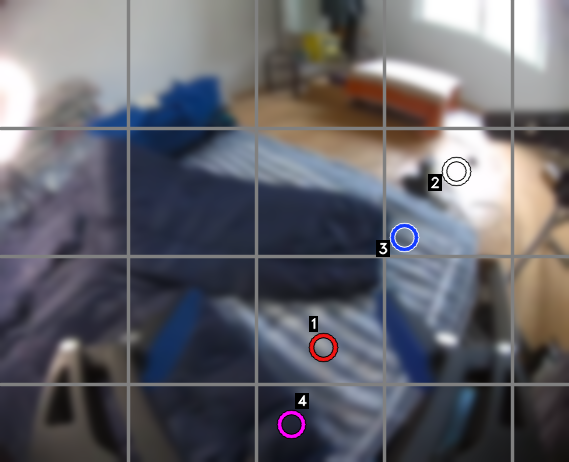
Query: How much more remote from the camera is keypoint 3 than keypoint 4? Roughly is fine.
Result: Approx. 14cm.
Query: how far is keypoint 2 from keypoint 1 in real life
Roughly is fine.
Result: Approx. 111cm.
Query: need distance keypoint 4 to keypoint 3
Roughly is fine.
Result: Approx. 25cm.
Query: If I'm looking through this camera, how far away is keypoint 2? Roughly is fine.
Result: Approx. 88cm.
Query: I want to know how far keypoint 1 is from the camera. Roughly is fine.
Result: Approx. 20cm.
